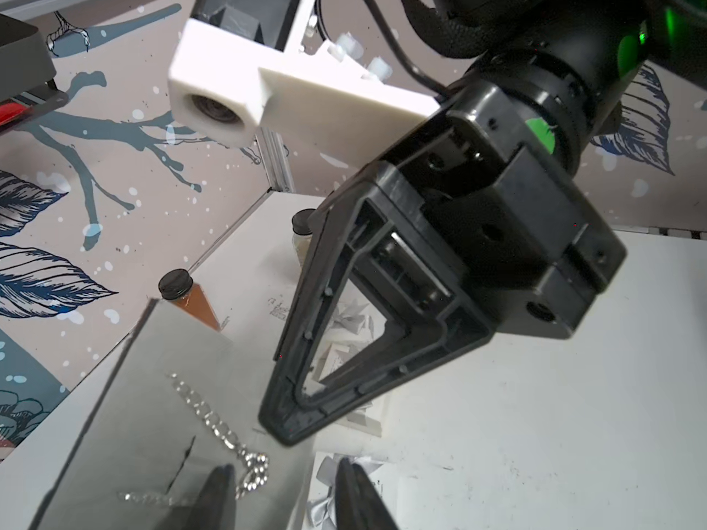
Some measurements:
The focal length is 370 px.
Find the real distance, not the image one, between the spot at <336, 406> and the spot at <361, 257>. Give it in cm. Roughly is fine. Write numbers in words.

five centimetres

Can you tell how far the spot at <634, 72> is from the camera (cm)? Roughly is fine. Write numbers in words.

sixteen centimetres

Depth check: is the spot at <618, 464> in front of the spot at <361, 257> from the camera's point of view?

no

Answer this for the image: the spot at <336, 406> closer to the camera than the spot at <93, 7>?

yes

